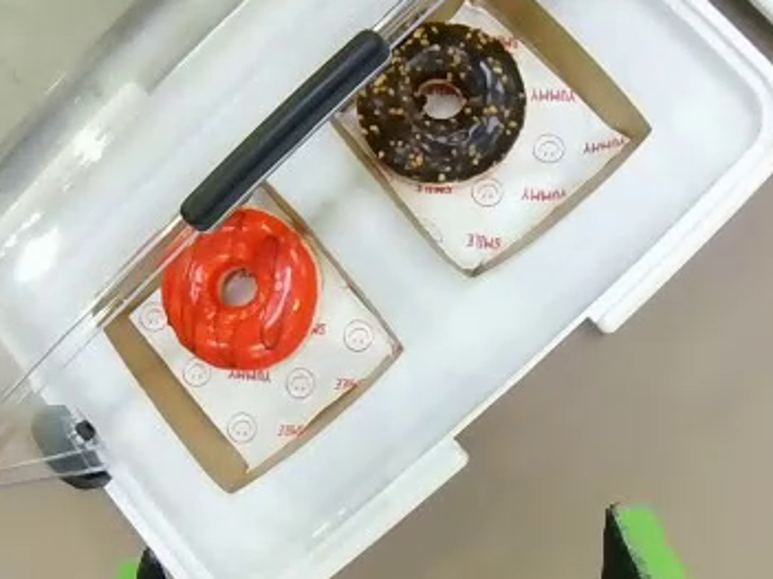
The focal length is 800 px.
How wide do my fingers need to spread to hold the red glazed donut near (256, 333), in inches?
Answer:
The red glazed donut near (256, 333) has a width of 3.5 in.
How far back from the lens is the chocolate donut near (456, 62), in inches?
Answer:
From where the picture was taken, the chocolate donut near (456, 62) is about 16.6 in away.
